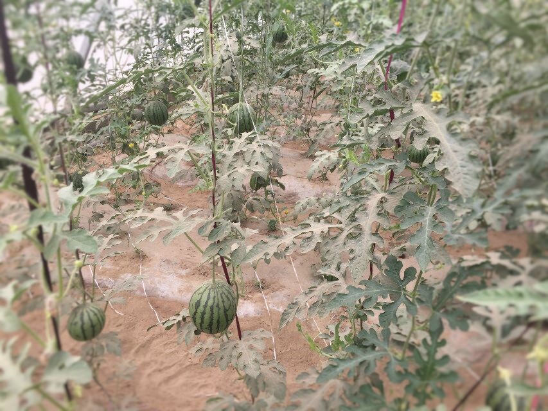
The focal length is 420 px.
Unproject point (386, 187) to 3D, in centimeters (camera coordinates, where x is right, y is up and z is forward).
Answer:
(58, 9, 218)

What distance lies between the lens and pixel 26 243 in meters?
1.30

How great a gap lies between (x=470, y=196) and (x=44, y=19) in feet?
4.55

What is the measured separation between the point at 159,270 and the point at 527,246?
131 inches

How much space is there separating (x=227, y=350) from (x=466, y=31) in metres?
1.94

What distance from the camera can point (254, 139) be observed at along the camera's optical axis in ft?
11.2

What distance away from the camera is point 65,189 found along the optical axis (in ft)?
5.17

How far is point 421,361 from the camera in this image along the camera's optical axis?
1.24 m

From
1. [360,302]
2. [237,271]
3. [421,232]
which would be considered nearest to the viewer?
[421,232]

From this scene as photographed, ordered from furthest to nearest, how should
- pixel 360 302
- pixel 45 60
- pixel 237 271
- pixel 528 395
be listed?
pixel 237 271, pixel 360 302, pixel 45 60, pixel 528 395

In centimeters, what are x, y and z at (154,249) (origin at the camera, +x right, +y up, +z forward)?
(-119, -44, 423)

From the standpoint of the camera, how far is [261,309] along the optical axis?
3.54m

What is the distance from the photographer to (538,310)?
92 centimetres

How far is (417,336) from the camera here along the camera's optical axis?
171 cm

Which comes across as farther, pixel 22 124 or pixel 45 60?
pixel 45 60

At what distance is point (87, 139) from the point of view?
14.2ft

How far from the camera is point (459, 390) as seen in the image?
1161mm

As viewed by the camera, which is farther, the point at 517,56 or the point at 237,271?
the point at 237,271

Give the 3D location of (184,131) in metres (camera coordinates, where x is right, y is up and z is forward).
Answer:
(-1.51, 1.24, 7.14)

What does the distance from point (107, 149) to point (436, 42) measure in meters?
4.86

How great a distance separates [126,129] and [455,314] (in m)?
4.00

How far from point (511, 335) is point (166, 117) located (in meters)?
3.98

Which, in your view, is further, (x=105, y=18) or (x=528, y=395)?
(x=105, y=18)
